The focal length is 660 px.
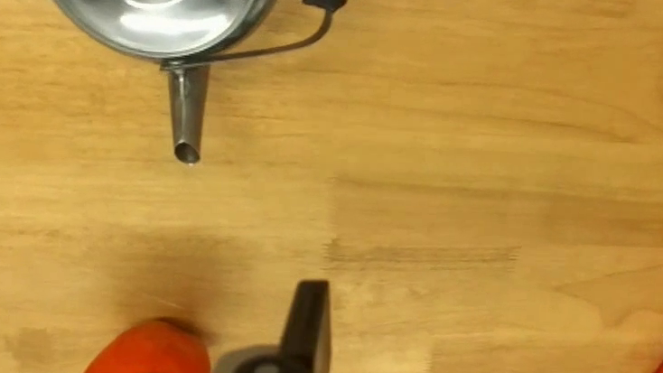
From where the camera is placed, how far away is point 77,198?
0.429m

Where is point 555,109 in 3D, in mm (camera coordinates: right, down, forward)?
(139, -48, 406)

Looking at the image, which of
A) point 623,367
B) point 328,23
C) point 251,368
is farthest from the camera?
point 623,367

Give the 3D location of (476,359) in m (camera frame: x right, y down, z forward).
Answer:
(0.111, 0.132, 0.490)

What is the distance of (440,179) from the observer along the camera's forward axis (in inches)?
16.73

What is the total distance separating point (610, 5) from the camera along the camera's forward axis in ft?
1.241

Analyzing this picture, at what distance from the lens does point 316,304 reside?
0.458 ft

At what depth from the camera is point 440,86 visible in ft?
1.307

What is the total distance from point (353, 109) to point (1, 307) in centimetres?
27.3

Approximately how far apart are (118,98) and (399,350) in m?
0.258

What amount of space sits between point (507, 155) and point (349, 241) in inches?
4.66

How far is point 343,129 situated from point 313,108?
22mm

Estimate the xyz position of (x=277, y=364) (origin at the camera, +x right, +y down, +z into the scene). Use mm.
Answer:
(-9, 31, 114)

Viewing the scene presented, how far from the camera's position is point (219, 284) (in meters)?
0.458

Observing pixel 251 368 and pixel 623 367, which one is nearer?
pixel 251 368

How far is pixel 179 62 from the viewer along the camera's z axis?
0.316 metres

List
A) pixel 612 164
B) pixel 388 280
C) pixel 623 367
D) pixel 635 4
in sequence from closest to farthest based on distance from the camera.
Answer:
pixel 635 4 < pixel 612 164 < pixel 388 280 < pixel 623 367

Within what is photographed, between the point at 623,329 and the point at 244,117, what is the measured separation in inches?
12.58

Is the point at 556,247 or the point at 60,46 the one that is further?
the point at 556,247

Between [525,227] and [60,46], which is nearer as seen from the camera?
[60,46]

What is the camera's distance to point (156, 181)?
0.424 meters

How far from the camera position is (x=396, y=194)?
43.0 centimetres

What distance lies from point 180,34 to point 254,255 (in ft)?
0.615
